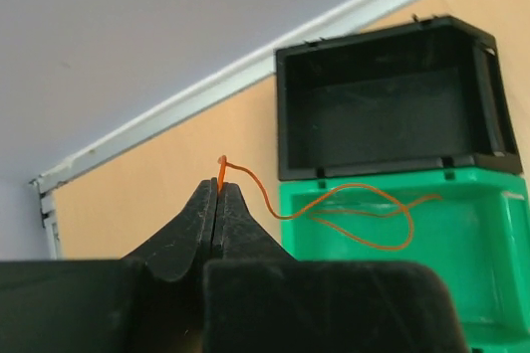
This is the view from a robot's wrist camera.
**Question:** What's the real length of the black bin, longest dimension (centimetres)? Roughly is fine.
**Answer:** 18

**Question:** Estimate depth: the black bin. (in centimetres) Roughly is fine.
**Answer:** 36

